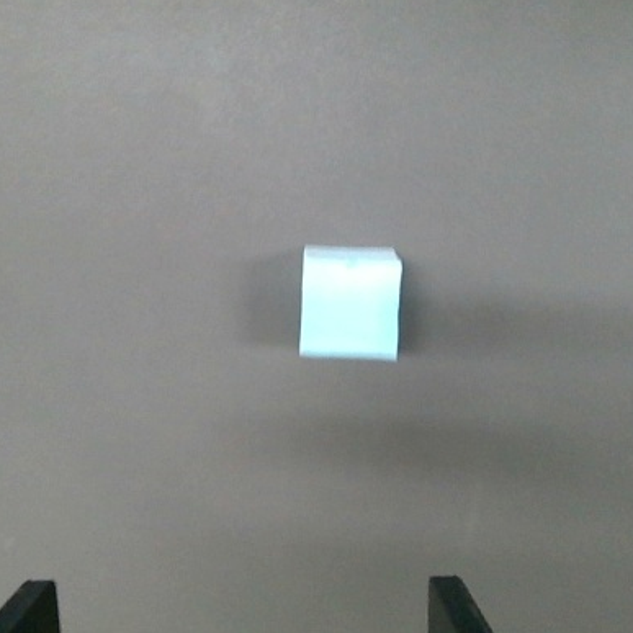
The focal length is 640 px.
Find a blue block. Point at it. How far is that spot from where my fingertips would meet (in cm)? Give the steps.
Where the fingertips would meet: at (246, 619), depth ≈ 16.4 cm
Blue block: at (352, 283), depth ≈ 38.0 cm
Forward = object depth − fingertip depth = 38.0 − 16.4 = 21.6 cm
Right of the fingertips ≈ 5.0 cm
Down from the fingertips ≈ -12.0 cm
Distance = √(forward² + right² + down²) = √(21.6² + 5.0² + (-12.0)²) = 25.2 cm
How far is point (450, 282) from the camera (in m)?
0.43
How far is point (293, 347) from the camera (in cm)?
45.8
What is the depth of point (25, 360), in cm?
47.5
